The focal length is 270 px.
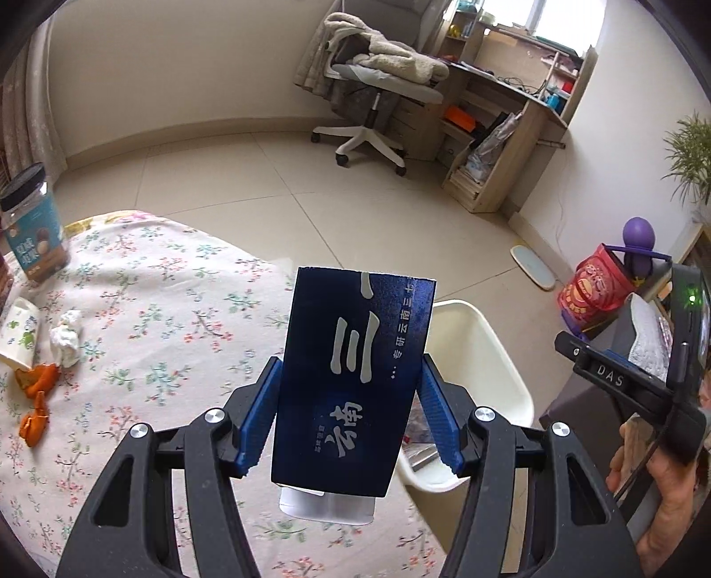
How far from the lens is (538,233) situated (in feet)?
4.00

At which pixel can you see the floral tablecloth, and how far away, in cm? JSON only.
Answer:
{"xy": [156, 311], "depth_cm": 26.1}

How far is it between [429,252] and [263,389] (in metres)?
0.93

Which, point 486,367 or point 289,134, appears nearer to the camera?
point 486,367

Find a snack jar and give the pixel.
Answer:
[33, 222]

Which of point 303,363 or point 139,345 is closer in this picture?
point 303,363

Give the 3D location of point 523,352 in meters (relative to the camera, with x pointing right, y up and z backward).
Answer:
(0.561, -0.188, -0.744)

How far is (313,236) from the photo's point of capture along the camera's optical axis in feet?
2.75

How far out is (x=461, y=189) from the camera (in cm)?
130.1

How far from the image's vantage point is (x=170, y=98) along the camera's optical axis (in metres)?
0.90

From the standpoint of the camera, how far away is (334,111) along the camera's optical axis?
1457 millimetres

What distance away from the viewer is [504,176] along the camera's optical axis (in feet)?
3.84

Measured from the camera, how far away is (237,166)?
3.371 feet

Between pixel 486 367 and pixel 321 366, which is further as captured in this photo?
pixel 486 367

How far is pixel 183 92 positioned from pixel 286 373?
157.2 centimetres

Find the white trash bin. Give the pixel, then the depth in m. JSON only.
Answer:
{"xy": [493, 356], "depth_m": 0.363}

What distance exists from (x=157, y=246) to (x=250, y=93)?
1.33 m

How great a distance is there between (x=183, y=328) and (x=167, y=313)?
3.2 centimetres

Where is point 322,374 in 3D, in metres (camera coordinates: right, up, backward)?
(-0.011, -0.033, -0.108)

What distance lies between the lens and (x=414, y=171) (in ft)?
4.74

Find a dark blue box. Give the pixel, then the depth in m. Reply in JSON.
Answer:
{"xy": [351, 378], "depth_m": 0.108}

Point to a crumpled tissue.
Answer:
(67, 338)

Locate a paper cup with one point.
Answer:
(20,334)
